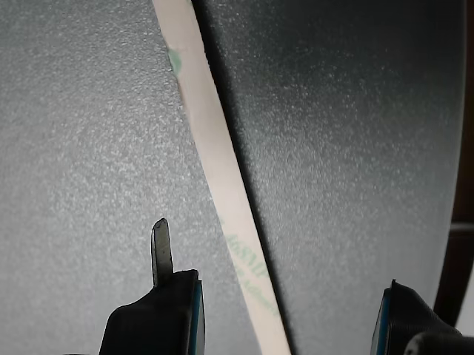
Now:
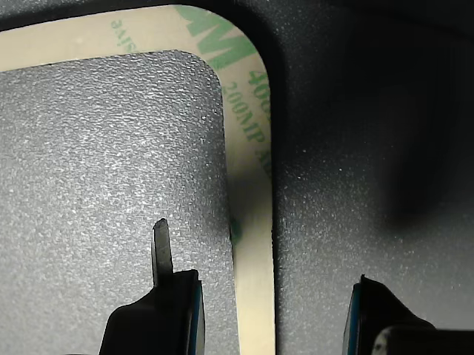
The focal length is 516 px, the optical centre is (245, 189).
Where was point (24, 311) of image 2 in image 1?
[20, 211]
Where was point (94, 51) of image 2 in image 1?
out of view
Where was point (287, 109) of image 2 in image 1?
out of view
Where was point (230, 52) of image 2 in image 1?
out of view
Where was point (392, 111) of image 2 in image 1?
out of view
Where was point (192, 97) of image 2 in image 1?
out of view
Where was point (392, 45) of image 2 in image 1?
out of view
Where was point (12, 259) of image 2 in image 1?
[2, 157]
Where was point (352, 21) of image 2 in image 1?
out of view
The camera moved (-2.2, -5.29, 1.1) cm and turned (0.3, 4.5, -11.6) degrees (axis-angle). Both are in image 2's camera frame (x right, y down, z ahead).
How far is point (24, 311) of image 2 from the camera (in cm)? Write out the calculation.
Match in image 1: (20, 211)
Lens distortion: too large to triangulate
Depth by eye ≈ 16.0 cm
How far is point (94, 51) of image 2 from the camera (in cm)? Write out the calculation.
Match in image 1: out of view, so can't triangulate
Depth by eye ≈ 11.6 cm
